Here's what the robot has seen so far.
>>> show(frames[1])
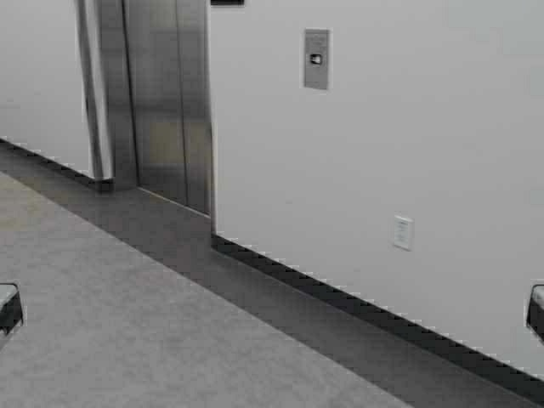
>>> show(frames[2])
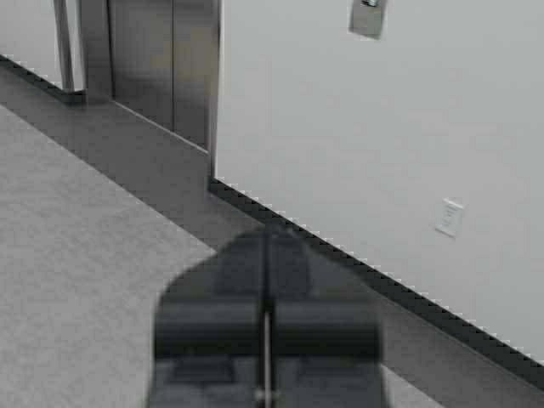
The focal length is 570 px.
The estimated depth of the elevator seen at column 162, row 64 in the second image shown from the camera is 2.6 meters.
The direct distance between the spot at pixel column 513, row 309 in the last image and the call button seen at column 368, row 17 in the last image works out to 0.9 meters.
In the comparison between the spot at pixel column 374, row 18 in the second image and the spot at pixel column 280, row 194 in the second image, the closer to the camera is the spot at pixel column 374, row 18 in the second image.
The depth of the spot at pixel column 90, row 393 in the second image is 1.4 meters.
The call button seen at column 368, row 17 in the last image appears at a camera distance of 1.5 meters.
